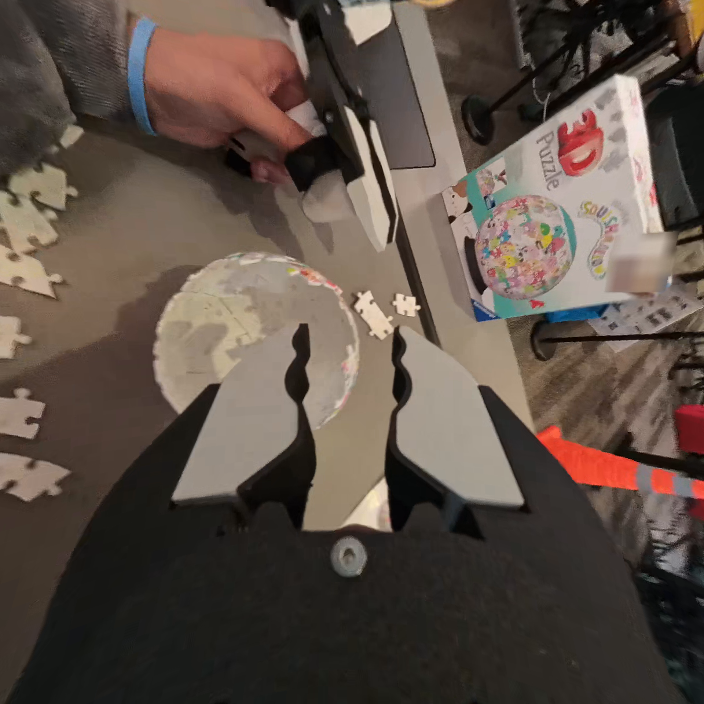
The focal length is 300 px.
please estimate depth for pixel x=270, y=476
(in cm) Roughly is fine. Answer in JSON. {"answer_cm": 7}
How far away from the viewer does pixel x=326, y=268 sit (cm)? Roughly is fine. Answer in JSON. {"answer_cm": 31}
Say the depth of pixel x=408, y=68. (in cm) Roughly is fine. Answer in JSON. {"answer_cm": 39}
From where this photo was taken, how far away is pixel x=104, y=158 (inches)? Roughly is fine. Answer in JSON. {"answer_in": 9}
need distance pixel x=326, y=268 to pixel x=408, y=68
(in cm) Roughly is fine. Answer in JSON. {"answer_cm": 32}
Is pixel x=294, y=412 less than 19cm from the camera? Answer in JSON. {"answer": true}
